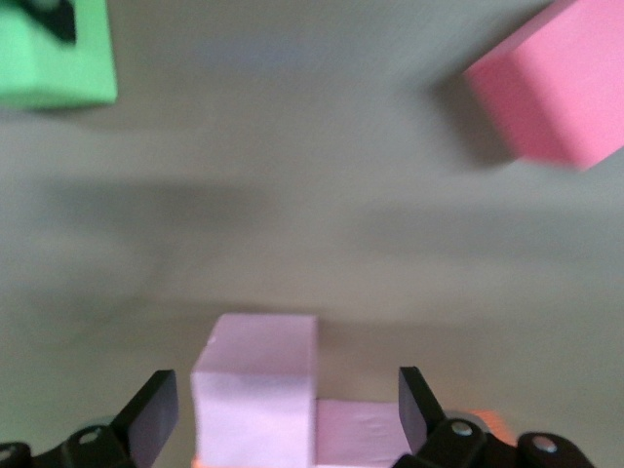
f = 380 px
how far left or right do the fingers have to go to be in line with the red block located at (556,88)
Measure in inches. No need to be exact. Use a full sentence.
Measured sideways from the fingers, the position of the red block located at (556,88) is 4in right.
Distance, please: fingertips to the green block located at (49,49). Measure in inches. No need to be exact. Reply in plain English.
Straight-line range from the fingertips to the green block located at (49,49): 7in.
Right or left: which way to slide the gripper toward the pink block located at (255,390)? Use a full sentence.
Compared with the jaws, the pink block located at (255,390) is off to the left.
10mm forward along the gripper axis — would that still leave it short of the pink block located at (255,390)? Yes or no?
yes
